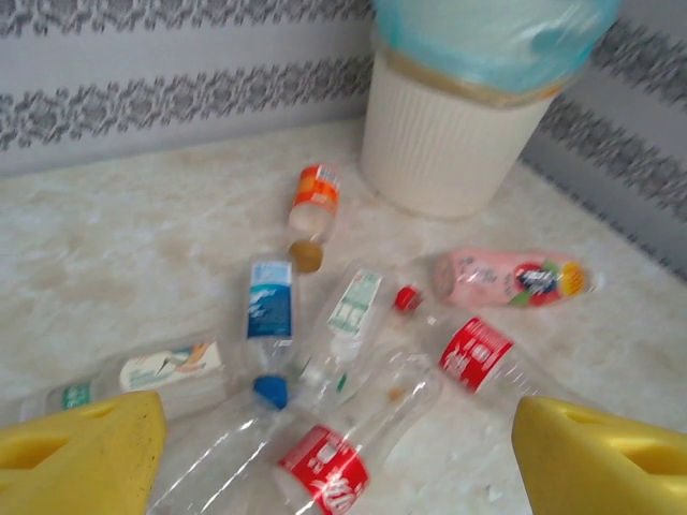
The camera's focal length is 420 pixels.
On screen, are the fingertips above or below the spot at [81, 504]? above
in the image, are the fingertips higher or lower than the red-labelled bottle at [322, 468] higher
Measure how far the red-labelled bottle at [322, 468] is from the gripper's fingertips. 9.3 in
